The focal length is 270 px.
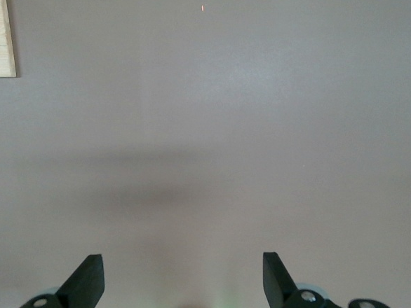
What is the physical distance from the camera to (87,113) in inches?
24.08

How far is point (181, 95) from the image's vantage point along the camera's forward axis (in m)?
0.605

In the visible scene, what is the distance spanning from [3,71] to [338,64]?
0.730m

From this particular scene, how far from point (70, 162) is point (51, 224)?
16.9cm

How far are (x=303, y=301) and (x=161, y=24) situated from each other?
59.9cm

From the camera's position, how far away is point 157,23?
22.83 inches

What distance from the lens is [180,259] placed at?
26.46 inches

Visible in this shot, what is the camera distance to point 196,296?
68.9 centimetres

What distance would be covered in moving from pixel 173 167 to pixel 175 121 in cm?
10.6

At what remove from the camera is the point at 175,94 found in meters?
0.605

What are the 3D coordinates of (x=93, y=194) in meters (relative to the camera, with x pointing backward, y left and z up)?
(-0.644, 0.269, -0.099)

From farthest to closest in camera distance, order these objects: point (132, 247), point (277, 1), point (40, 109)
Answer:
point (132, 247) > point (40, 109) > point (277, 1)

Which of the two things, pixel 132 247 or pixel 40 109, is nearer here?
pixel 40 109

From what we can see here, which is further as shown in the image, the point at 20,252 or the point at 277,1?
the point at 20,252

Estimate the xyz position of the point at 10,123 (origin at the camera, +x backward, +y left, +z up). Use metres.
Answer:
(-0.615, 0.451, 0.070)

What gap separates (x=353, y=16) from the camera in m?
0.578

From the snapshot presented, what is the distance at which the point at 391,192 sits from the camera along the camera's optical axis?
2.108 ft

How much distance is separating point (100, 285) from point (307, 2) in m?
0.640

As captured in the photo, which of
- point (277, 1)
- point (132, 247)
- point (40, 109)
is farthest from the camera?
point (132, 247)

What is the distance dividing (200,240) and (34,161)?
0.441 metres

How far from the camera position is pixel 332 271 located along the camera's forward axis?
0.677m

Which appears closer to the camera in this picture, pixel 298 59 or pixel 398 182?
pixel 298 59

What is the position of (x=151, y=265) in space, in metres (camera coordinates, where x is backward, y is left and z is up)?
(-0.675, 0.136, -0.282)
